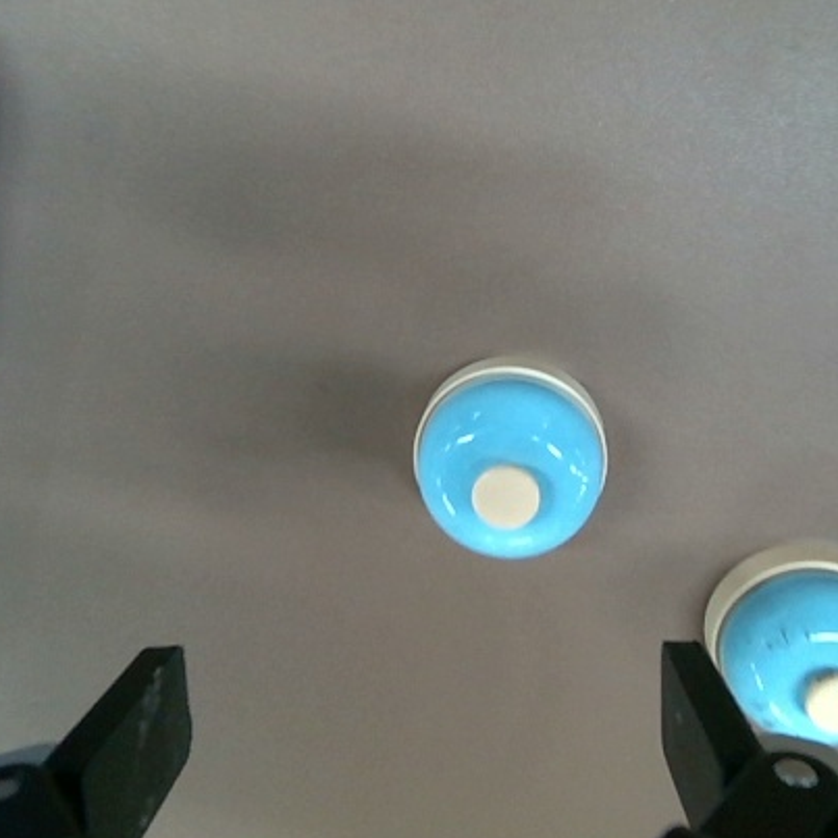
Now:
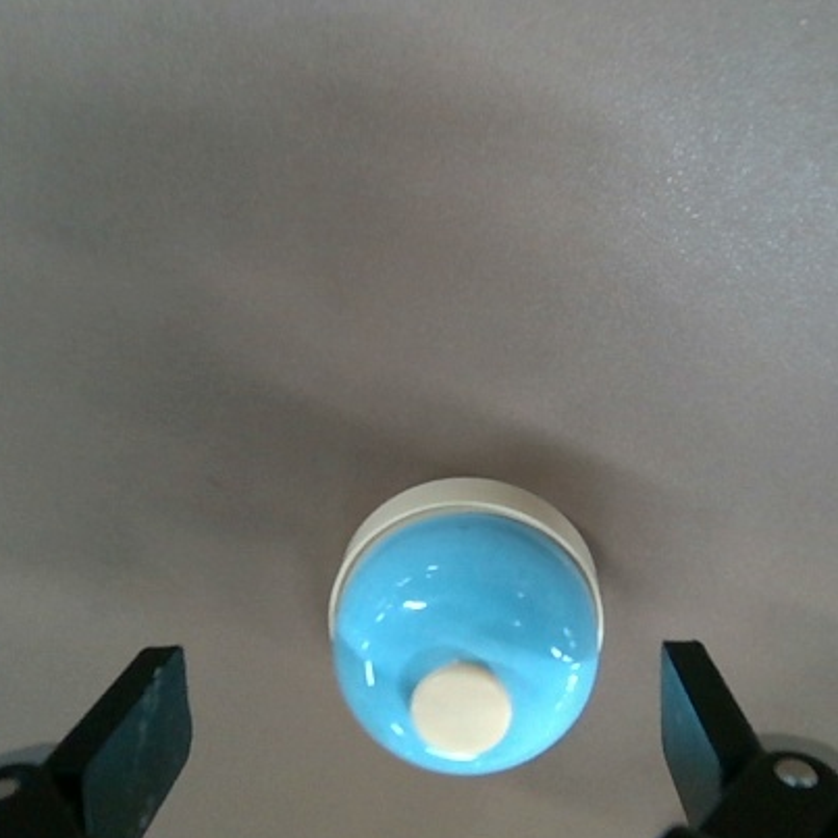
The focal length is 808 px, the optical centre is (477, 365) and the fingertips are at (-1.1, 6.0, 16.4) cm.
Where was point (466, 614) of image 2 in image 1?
[505, 437]
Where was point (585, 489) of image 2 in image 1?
[593, 370]
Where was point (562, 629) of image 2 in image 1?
[575, 450]
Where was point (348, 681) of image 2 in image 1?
[430, 494]
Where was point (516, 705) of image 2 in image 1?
[546, 494]
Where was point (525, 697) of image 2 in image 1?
[551, 488]
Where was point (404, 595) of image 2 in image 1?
[460, 431]
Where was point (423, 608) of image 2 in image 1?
[474, 436]
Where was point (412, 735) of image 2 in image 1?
[473, 513]
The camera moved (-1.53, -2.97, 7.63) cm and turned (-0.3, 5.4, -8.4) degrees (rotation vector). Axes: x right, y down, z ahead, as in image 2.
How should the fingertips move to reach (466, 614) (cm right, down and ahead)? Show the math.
Match in image 1: (505, 437)
Lens distortion: small
Without the rotation = (505, 437) rotated by (0.3, -5.4, 8.4) degrees = (419, 431)
Disparity in y = 431 - 614 = -183 px
Pixels from centre = 431 - 365 = 66 px
Depth = (focal length * move down - pixels from centre * move ahead) / disparity = (808 * (-2.97) - 66 * 7.63) / (-183) = (-2399.76 - 503.58) / (-183) = -2903.34 / (-183) = 15.9 cm
Right of the camera = (x - centre x) * depth / focal length = (466 - 477) * 15.9 / 808 = -0.2 cm
Down from the camera = (y - centre y) * depth / focal length = (614 - 365) * 15.9 / 808 = 4.9 cm
From the fingertips = (right, down, depth) - fingertips = (-0.2, 4.9, 15.9) - (-1.1, 6.0, 16.4) = (0.9, -1.1, -0.5) cm
Between the fingers? maybe
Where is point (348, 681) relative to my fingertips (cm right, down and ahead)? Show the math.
Match in image 1: (430, 494)
Lens distortion: small
Without the rotation = (430, 494) rotated by (0.3, -5.4, 8.4) degrees = (335, 477)
Disparity in y = 477 - 681 = -204 px
Pixels from centre = 477 - 365 = 112 px
Depth = (focal length * move down - pixels from centre * move ahead) / disparity = (808 * (-2.97) - 112 * 7.63) / (-204) = (-2399.76 - 854.56) / (-204) = -3254.32 / (-204) = 16.0 cm
Right of the camera = (x - centre x) * depth / focal length = (348 - 477) * 16.0 / 808 = -2.6 cm
Down from the camera = (y - centre y) * depth / focal length = (681 - 365) * 16.0 / 808 = 6.3 cm
From the fingertips = (right, down, depth) - fingertips = (-2.6, 6.3, 16.0) - (-1.1, 6.0, 16.4) = (-1.5, 0.3, -0.4) cm
Between the fingers? yes
